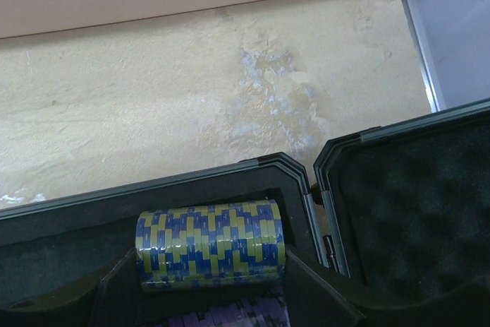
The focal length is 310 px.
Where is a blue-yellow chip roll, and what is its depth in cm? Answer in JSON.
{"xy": [213, 245], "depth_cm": 12.6}
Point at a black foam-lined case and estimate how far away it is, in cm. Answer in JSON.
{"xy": [24, 268], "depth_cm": 16.1}
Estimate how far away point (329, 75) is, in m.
0.24
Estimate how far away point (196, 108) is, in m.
0.22
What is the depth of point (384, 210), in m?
0.17
